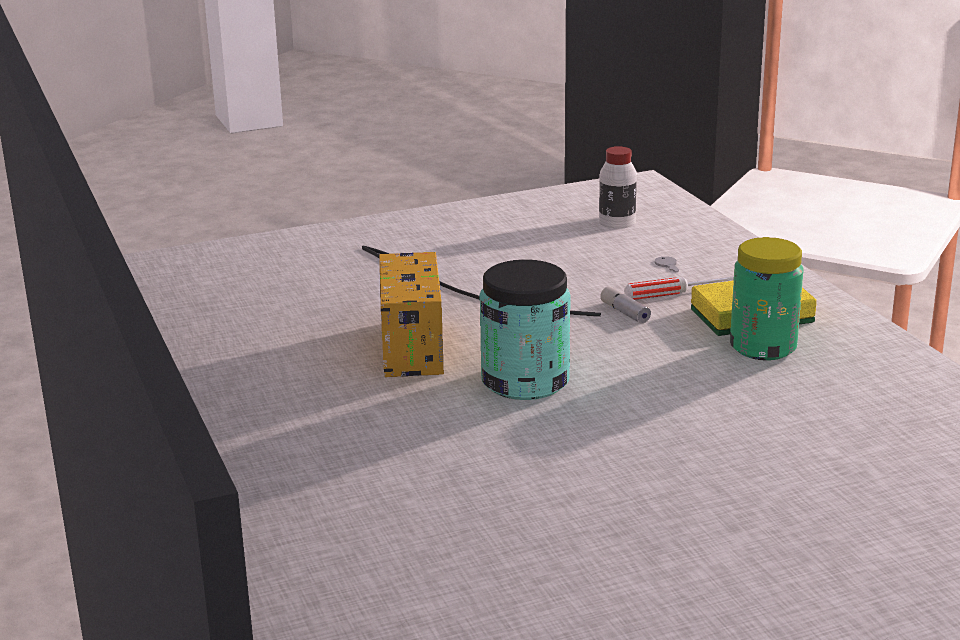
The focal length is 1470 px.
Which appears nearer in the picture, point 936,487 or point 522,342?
point 936,487

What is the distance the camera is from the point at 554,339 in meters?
1.359

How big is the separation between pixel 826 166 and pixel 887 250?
6.024 ft

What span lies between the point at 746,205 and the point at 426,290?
4.940 ft

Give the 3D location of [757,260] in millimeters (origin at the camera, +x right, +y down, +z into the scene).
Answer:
(265, -57, 1404)

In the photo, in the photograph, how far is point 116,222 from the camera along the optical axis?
405.9 centimetres

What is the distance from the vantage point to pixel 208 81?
5296mm

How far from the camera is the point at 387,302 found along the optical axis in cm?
139.8

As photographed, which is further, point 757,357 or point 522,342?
point 757,357

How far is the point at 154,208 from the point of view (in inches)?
163.51

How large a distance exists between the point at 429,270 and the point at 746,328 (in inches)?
12.50

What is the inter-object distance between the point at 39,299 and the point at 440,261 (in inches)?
17.79

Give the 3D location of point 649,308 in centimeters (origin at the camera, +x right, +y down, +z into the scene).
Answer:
(18.0, -1.2, 156.3)

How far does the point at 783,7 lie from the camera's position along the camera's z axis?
2.842 metres

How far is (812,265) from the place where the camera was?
2.585 metres

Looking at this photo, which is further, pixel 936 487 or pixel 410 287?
pixel 410 287

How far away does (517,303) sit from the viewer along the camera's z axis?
4.390 ft
